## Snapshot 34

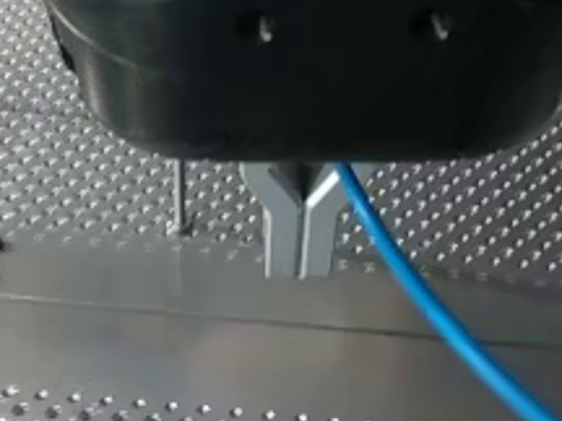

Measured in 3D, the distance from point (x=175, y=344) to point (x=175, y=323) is 0.7 in.
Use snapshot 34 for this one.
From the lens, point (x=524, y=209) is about 24.5 in away.
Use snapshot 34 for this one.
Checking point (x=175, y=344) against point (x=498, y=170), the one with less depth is point (x=175, y=344).
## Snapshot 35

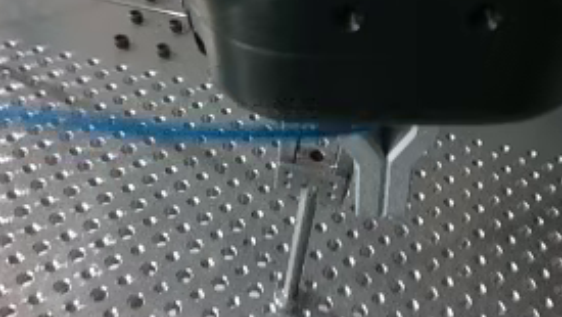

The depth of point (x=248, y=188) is 15.4 in.
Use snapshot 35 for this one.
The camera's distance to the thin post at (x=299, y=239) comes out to 11.7 in.
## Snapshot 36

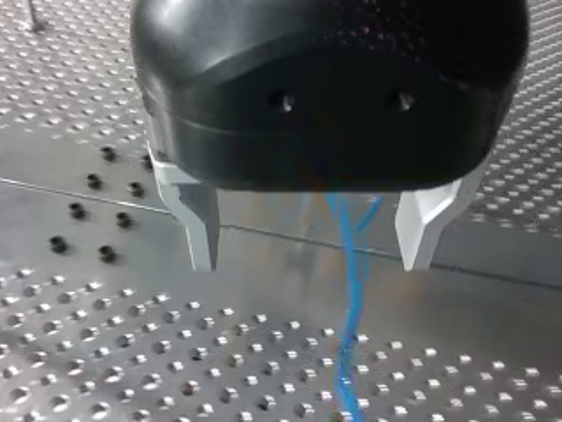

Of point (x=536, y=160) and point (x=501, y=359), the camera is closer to point (x=501, y=359).
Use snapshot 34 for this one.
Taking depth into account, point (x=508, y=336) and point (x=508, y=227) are 4.0 in apart.
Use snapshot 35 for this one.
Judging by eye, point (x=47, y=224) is 14.4 in from the camera.
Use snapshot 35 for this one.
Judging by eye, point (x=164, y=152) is 16.0 in from the camera.
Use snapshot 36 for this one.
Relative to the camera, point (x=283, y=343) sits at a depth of 11.9 in.
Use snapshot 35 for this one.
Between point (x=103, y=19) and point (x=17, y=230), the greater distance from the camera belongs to point (x=103, y=19).
